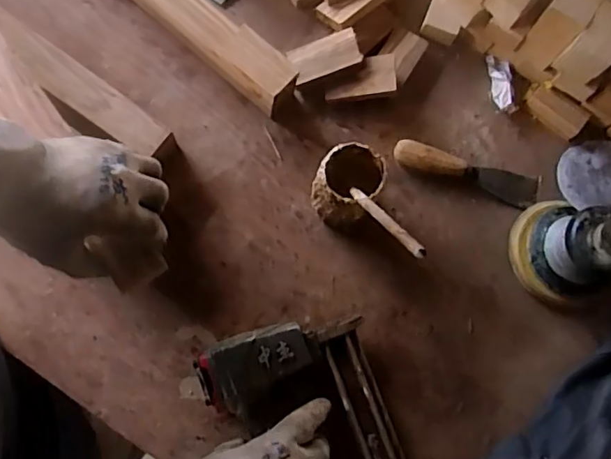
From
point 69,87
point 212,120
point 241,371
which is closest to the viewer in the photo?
point 241,371

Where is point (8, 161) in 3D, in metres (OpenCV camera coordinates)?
(-0.205, -0.047, 0.353)

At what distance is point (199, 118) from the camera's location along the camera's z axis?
1.979 ft

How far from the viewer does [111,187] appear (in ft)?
1.277

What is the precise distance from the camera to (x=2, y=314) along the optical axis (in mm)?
534

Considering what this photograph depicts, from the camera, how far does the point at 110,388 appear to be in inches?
20.97

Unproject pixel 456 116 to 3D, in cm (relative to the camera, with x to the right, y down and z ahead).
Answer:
(17.5, -13.2, 62.0)

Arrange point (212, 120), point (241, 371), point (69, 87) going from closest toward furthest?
1. point (241, 371)
2. point (69, 87)
3. point (212, 120)

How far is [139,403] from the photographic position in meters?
0.533

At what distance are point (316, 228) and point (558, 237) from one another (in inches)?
10.13

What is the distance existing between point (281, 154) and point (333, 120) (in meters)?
0.073

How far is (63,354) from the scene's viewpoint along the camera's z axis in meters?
0.536

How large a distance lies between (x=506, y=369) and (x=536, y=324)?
0.064m

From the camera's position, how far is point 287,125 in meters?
0.618

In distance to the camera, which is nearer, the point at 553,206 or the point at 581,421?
the point at 581,421

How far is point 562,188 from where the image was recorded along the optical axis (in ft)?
1.992

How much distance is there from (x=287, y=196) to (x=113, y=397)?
0.907 feet

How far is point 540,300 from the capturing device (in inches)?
23.38

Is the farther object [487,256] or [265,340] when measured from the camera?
[487,256]

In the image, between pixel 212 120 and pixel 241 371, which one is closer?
pixel 241 371

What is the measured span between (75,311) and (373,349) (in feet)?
1.037

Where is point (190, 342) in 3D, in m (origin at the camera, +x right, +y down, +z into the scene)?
(-0.120, 0.118, 0.552)

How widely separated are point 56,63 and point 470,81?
0.473 metres
